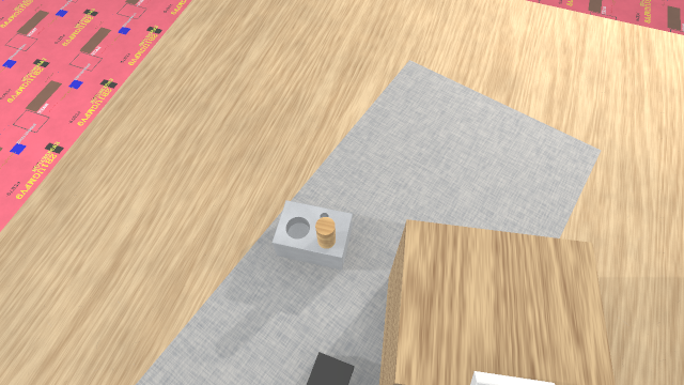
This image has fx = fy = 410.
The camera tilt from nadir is 29 degrees.
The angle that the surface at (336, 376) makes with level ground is 0 degrees.
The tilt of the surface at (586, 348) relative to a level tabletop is 0 degrees.
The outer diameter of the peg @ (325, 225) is 2 centimeters.
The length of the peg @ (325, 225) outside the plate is 3 centimeters.
